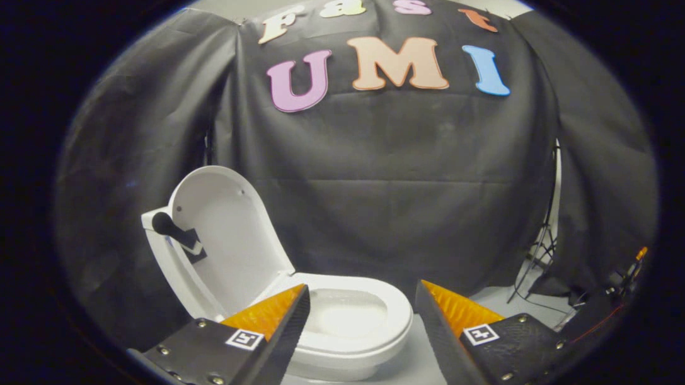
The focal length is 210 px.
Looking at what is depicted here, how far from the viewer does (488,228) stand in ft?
2.092

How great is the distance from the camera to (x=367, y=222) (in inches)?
30.22

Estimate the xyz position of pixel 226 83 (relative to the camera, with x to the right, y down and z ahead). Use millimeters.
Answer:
(-594, -637, 770)

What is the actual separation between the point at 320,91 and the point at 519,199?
0.926 meters

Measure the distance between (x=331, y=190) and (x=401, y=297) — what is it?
504 mm

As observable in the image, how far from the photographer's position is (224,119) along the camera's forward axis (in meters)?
0.793

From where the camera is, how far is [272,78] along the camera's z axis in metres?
0.781

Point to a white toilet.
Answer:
(345, 340)

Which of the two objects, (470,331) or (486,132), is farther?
(486,132)

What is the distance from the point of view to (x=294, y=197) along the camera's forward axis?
0.843 m

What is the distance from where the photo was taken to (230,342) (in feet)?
0.181

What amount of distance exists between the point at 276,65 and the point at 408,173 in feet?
2.690

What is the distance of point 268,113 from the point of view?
0.823 m

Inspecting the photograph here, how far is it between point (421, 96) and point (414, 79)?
0.267ft

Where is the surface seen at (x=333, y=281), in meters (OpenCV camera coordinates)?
(-0.031, 0.301, 0.560)

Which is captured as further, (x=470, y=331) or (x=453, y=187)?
(x=453, y=187)

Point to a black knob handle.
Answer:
[172, 229]

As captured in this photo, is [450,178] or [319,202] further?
[319,202]

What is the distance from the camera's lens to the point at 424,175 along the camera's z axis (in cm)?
68.1
